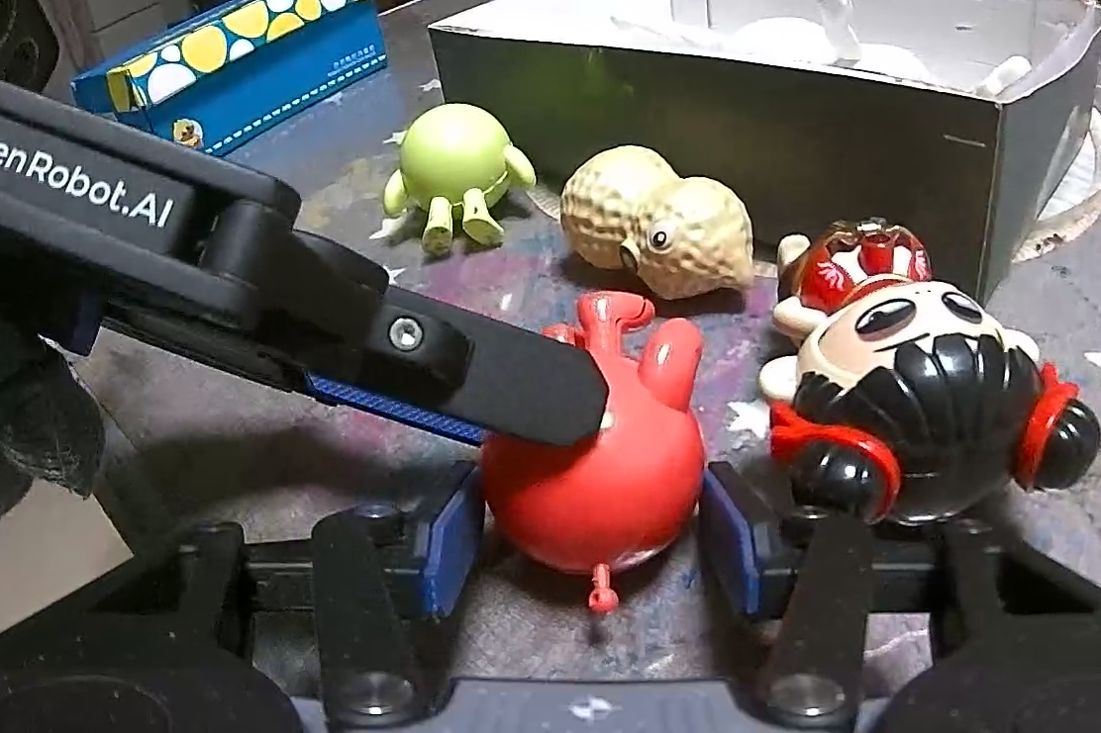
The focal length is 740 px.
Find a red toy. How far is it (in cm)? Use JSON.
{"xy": [591, 478], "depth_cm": 13.5}
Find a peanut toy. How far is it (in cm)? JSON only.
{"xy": [660, 230], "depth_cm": 22.4}
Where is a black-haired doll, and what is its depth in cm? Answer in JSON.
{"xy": [918, 379], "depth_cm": 12.3}
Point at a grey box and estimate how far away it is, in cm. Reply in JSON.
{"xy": [740, 112], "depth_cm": 23.6}
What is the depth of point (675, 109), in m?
0.255
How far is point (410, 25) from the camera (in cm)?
70.6
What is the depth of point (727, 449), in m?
0.190
